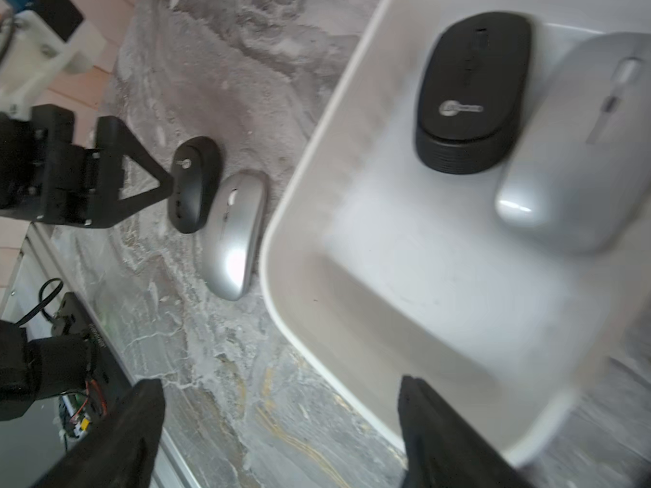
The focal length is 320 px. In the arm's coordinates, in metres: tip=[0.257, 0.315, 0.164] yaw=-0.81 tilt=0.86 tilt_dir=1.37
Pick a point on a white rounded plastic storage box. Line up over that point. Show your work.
White rounded plastic storage box: at (406, 286)
Where the gripper would land: (408, 333)
Gap right in the picture: about 0.001 m
Gap up in the picture: about 0.030 m
Picture right, in the arm's axes = (cos(yaw), sin(yaw)) = (cos(-0.81), sin(-0.81)) = (0.689, -0.724)
Picture up, in the arm's axes = (-sin(yaw), cos(yaw)) = (0.724, 0.689)
Move = gap right * picture right + gap up * picture up = 0.001 * (0.689, -0.724) + 0.030 * (0.724, 0.689) = (0.022, 0.020) m
New position = tip + move = (0.257, 0.315) + (0.022, 0.020) = (0.279, 0.335) m
Length of the move = sqrt(0.022^2 + 0.020^2) = 0.030 m
Lined up before the move (within 0.02 m)? 0.030 >= 0.02, so no
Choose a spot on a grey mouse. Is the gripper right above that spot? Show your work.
Grey mouse: at (615, 113)
Where the gripper would land: (408, 333)
Gap right in the picture: about 0.111 m
Gap up in the picture: about 0.108 m
Picture right, in the arm's axes = (cos(yaw), sin(yaw)) = (cos(-0.81), sin(-0.81)) = (0.689, -0.724)
Picture up, in the arm's axes = (-sin(yaw), cos(yaw)) = (0.724, 0.689)
Move = gap right * picture right + gap up * picture up = 0.111 * (0.689, -0.724) + 0.108 * (0.724, 0.689) = (0.155, -0.006) m
New position = tip + move = (0.257, 0.315) + (0.155, -0.006) = (0.412, 0.309) m
Length of the move = sqrt(0.155^2 + (-0.006)^2) = 0.155 m
Lined up (within 0.02 m)? 0.155 >= 0.02, so no
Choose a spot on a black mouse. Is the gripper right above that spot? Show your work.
Black mouse: at (197, 156)
Where the gripper would land: (408, 333)
Gap right in the picture: about -0.183 m
Gap up in the picture: about 0.144 m
Picture right, in the arm's axes = (cos(yaw), sin(yaw)) = (cos(-0.81), sin(-0.81)) = (0.689, -0.724)
Picture up, in the arm's axes = (-sin(yaw), cos(yaw)) = (0.724, 0.689)
Move = gap right * picture right + gap up * picture up = -0.183 * (0.689, -0.724) + 0.144 * (0.724, 0.689) = (-0.022, 0.232) m
New position = tip + move = (0.257, 0.315) + (-0.022, 0.232) = (0.235, 0.547) m
Length of the move = sqrt((-0.022)^2 + 0.232^2) = 0.233 m
Lined up (within 0.02 m)? 0.233 >= 0.02, so no
